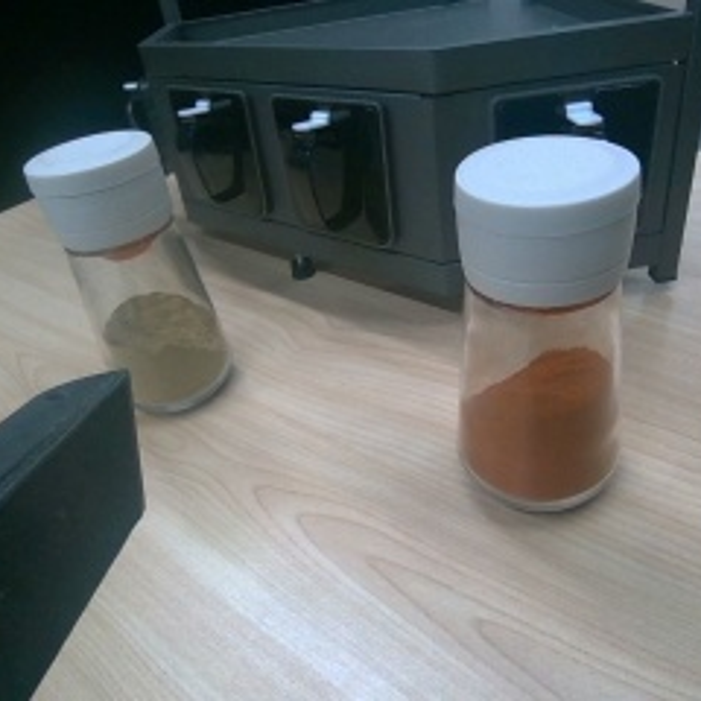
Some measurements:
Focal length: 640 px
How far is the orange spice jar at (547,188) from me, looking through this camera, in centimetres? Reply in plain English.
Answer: The distance from the camera to the orange spice jar at (547,188) is 19.5 cm.
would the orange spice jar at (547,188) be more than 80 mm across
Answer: No
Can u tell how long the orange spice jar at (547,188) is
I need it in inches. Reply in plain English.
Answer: In the real world, the longest dimension of the orange spice jar at (547,188) is about 5.6 in.
